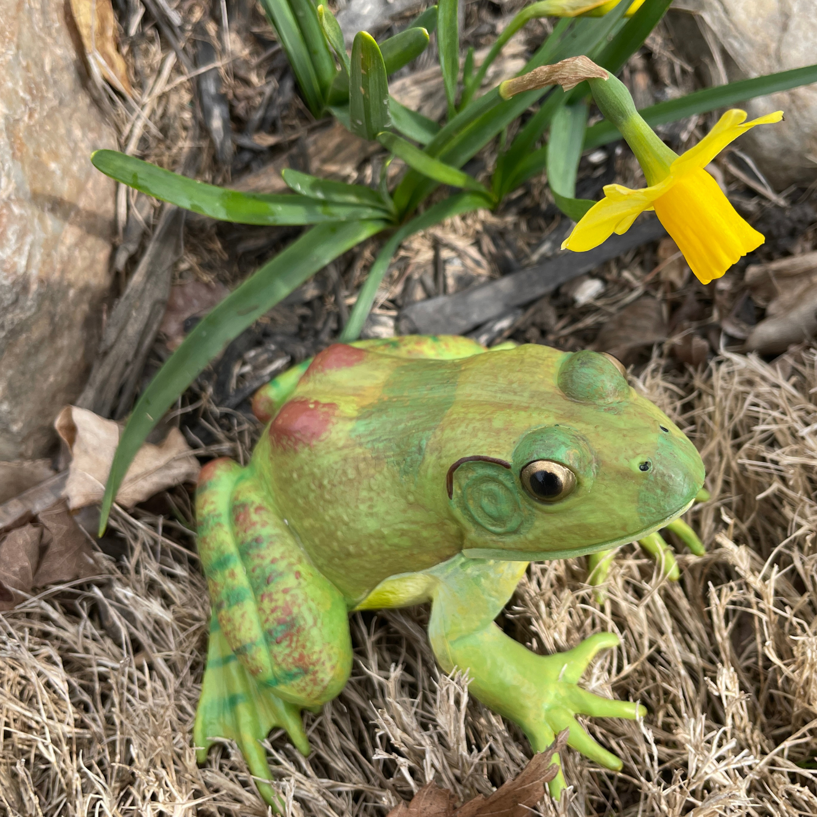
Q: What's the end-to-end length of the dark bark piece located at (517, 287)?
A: ~95 millimetres
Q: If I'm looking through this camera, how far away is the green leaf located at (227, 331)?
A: ~277 millimetres
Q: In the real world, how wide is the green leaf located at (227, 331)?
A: ~10 millimetres
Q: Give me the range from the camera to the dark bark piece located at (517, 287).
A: ~319 millimetres
